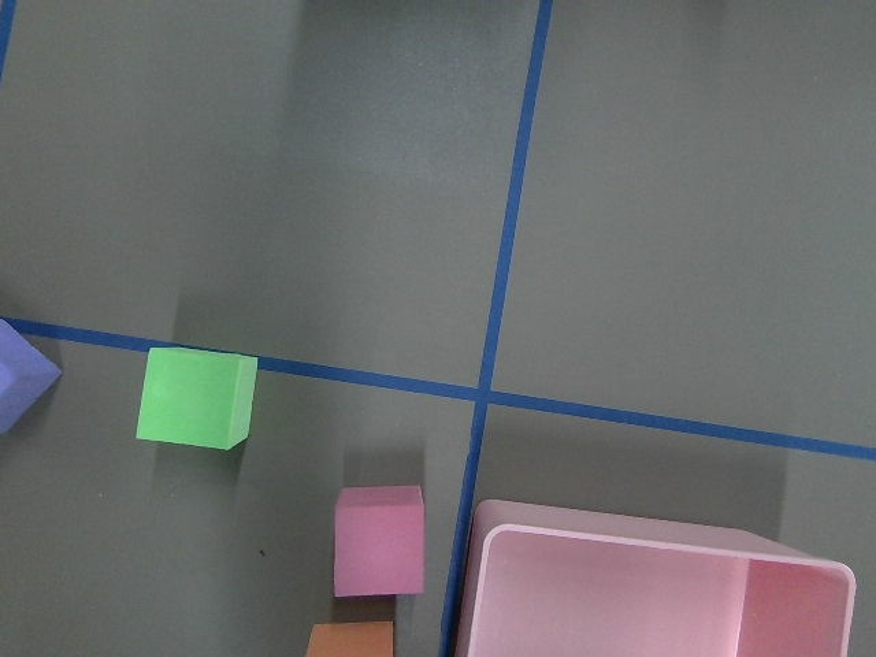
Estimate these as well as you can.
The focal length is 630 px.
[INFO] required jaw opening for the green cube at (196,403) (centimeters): 7.1
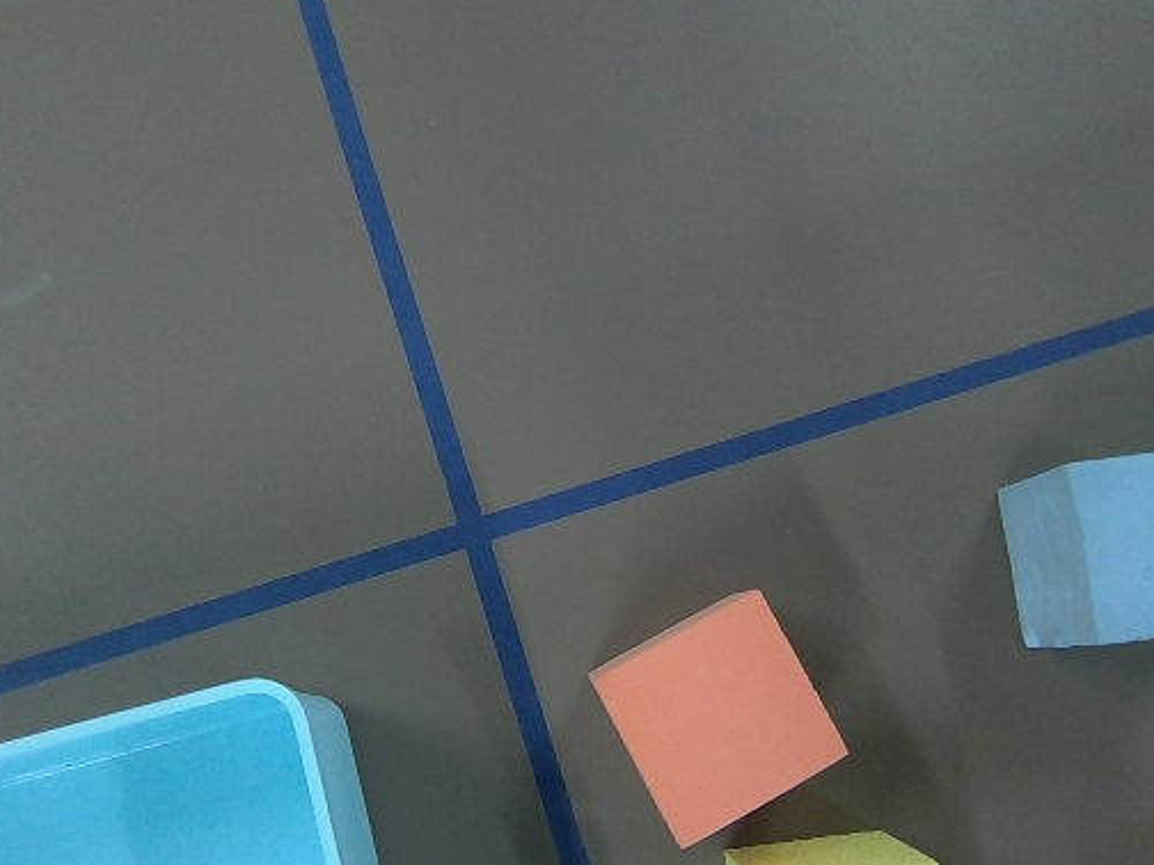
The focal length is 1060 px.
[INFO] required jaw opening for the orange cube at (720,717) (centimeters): 6.1
